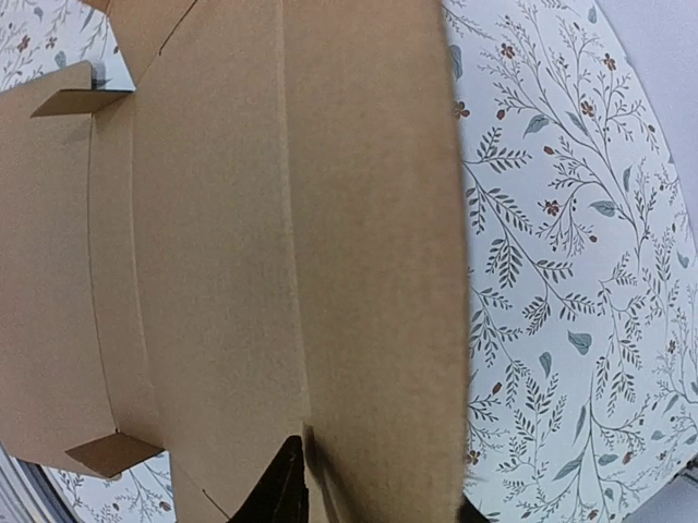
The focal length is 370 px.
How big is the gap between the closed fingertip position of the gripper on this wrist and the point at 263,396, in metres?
0.036

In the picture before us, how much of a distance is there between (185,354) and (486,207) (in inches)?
8.77

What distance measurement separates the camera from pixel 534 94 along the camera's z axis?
265 mm

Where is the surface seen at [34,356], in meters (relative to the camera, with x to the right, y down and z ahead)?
(-0.260, 0.080, 0.222)

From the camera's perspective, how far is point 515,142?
0.264 metres

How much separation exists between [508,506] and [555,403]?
0.108 meters

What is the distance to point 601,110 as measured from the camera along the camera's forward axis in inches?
10.65

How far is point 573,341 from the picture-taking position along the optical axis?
0.271m

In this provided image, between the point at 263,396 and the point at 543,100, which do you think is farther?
the point at 543,100

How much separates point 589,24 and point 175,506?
0.598 meters

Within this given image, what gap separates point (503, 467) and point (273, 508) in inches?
11.33

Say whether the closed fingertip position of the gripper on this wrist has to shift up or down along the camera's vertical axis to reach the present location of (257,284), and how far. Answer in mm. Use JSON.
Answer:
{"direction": "up", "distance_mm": 45}

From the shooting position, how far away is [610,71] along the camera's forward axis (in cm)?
27.1

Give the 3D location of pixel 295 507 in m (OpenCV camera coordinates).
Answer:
(-0.011, 0.050, 0.063)

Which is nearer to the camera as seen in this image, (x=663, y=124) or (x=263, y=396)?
(x=263, y=396)

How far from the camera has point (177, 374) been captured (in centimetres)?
17.9

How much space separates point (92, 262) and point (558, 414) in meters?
0.400

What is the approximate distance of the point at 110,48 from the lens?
0.782 ft

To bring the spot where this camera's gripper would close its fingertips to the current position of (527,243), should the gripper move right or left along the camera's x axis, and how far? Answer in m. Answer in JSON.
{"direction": "right", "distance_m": 0.135}

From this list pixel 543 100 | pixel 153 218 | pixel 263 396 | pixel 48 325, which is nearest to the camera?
pixel 263 396

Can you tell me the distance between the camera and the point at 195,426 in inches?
6.75

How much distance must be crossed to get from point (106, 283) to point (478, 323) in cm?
27.5

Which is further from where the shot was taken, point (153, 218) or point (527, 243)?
point (527, 243)

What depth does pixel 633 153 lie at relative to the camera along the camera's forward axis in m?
0.274

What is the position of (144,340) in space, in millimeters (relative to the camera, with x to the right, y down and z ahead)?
(-137, 54, 218)

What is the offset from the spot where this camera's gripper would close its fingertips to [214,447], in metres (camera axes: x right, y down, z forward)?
(-0.068, 0.039, 0.064)

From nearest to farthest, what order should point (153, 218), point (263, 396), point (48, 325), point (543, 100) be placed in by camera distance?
point (263, 396) < point (153, 218) < point (48, 325) < point (543, 100)
